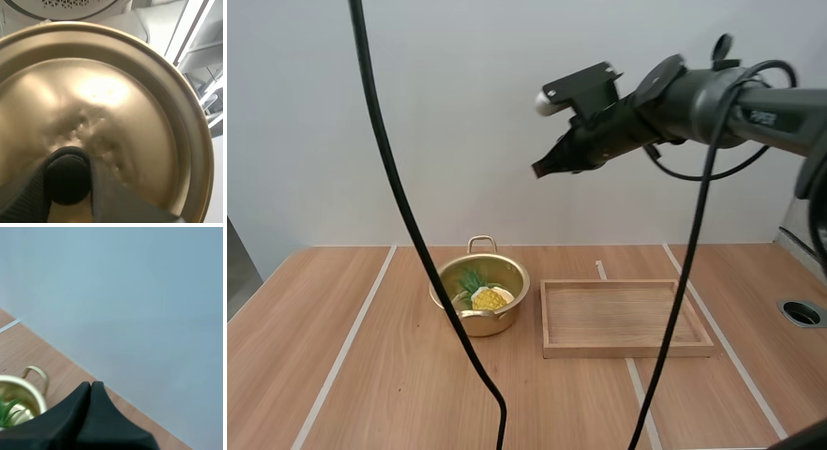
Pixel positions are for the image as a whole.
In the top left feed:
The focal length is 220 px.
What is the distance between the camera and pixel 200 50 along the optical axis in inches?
73.74

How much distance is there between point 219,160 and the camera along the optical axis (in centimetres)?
43.7

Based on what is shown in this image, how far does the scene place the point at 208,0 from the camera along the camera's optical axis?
1399 millimetres

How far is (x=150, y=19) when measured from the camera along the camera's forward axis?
5.466 ft

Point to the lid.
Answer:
(79, 89)

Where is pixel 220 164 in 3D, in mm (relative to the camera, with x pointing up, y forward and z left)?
(-102, 436, -207)

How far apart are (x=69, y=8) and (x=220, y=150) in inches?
28.90

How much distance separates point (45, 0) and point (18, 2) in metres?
0.101

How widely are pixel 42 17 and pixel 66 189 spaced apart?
0.843 metres

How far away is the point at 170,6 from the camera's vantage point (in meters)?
1.735

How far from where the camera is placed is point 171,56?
1738 millimetres

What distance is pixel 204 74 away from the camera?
2459mm

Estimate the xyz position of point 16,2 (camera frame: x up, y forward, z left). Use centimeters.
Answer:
(40.3, 77.6, 35.2)

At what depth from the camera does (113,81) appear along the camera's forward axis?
0.140 m
